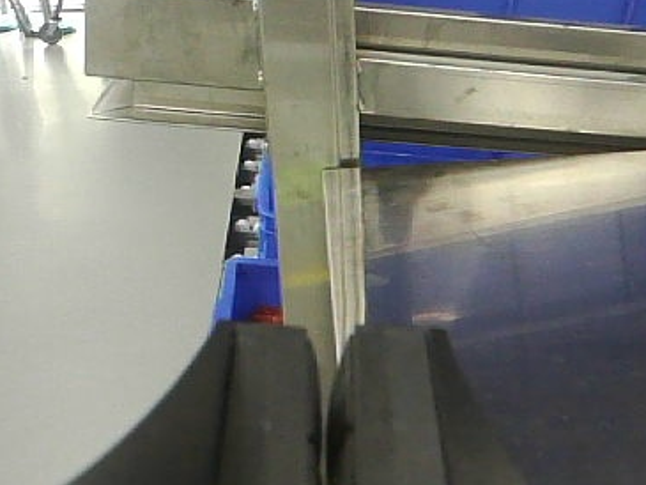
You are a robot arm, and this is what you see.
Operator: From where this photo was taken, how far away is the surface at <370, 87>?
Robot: As far as I can tell, the surface at <370, 87> is 22.8 inches from the camera.
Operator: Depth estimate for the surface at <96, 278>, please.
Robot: The surface at <96, 278> sits 78.0 inches from the camera.
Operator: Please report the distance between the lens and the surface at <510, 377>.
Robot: In this image, the depth of the surface at <510, 377> is roughly 14.7 inches.
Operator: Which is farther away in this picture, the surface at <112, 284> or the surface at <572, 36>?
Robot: Of the surface at <112, 284> and the surface at <572, 36>, the more remote from the camera is the surface at <112, 284>.
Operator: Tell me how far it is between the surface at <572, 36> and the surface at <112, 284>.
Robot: The distance separating the surface at <572, 36> and the surface at <112, 284> is roughly 59.5 inches.
